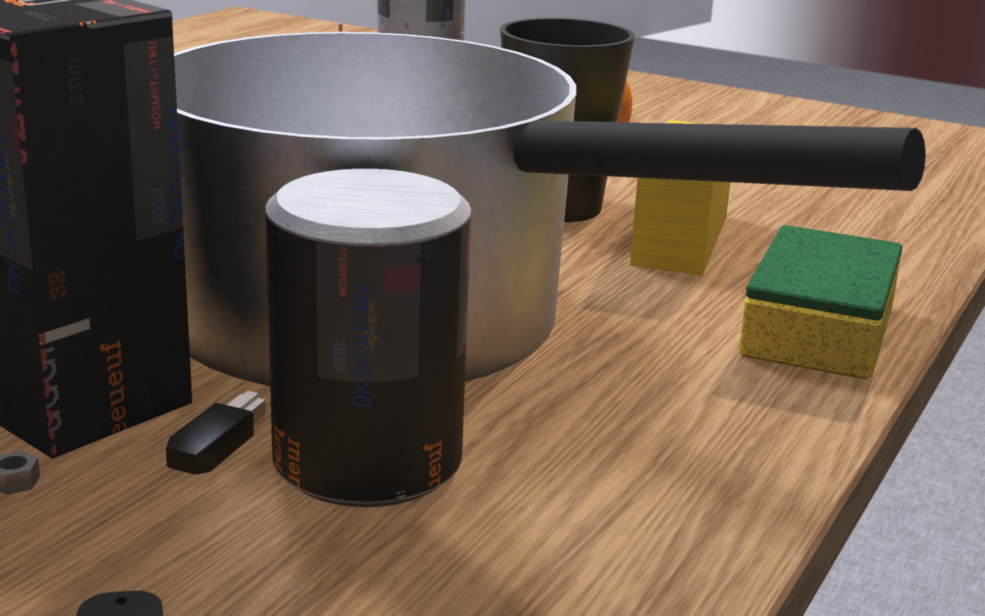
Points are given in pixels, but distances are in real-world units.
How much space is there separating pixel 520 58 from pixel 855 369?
8.93 inches

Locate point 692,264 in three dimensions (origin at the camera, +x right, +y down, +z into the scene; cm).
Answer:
(10.8, -2.3, 73.1)

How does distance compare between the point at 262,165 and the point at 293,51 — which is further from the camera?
the point at 293,51

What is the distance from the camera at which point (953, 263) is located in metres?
0.764

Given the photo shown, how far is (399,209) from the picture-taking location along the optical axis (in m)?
0.479

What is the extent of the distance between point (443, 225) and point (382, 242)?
0.081ft

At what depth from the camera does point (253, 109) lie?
71.1 cm

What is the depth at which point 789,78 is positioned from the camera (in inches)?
190.45

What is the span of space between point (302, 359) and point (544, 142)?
14.7 centimetres

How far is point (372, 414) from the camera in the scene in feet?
1.589

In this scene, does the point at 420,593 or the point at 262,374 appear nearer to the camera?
the point at 420,593

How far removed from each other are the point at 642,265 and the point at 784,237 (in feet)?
0.279

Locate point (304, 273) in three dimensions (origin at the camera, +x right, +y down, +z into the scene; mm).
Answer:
(-65, -12, 469)

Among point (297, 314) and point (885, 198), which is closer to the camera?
point (297, 314)

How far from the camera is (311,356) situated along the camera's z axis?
18.88 inches

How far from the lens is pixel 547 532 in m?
0.493

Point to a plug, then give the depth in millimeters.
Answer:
(215, 434), 525 millimeters

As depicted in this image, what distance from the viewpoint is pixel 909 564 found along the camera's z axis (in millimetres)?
2013

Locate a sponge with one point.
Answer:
(821, 301)
